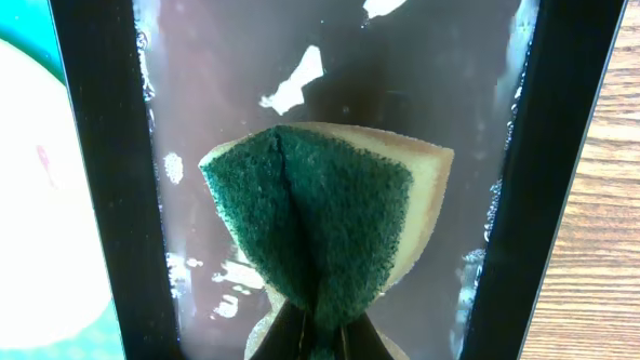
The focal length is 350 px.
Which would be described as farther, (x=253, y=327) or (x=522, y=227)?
(x=253, y=327)

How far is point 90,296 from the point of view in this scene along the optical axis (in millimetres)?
210

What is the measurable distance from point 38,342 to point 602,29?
0.34 meters

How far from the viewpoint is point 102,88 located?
0.14 meters

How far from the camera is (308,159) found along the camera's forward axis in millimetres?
78

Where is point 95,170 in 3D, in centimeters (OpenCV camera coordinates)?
(-9.2, -0.4, 14.2)

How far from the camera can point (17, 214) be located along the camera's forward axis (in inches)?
7.66

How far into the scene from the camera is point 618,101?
15.2cm

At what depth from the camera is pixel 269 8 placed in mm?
148

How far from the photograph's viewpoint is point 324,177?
0.251ft

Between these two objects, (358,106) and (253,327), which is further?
(253,327)

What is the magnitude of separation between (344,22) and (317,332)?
0.12m

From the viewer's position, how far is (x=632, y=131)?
15.6cm

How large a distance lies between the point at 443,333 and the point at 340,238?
163 mm

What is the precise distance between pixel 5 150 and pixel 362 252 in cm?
20.5

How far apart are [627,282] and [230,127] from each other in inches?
8.65

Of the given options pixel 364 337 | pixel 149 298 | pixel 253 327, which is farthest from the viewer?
pixel 253 327

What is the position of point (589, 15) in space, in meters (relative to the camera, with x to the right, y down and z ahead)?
(0.092, -0.056, 0.117)

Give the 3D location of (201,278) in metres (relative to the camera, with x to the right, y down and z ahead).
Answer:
(-0.068, 0.056, 0.202)

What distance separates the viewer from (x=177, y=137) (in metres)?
0.17

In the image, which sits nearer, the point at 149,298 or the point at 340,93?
the point at 340,93

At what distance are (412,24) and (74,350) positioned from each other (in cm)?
28.3

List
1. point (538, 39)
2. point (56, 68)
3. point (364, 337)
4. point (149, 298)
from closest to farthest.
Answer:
point (364, 337), point (538, 39), point (56, 68), point (149, 298)
